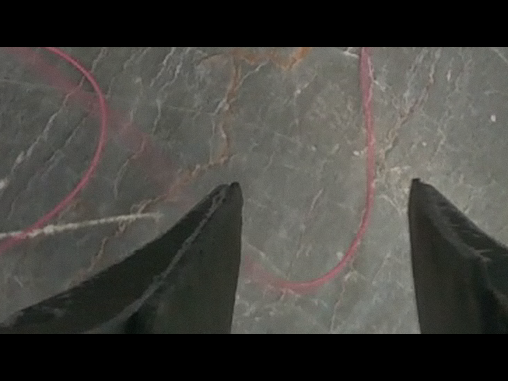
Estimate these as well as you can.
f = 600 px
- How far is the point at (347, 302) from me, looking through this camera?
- 23.7 centimeters
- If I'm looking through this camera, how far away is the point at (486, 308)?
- 7.7 centimeters
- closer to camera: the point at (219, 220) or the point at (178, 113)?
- the point at (219, 220)
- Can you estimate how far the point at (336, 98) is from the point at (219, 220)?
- 11.8 centimeters
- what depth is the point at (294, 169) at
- 22.5 centimeters
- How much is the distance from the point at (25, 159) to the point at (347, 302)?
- 12.6 centimeters
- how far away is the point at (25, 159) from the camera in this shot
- 20.6 centimeters
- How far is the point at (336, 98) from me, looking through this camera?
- 22.5 centimeters
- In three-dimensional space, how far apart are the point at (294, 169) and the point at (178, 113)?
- 4.7 centimeters
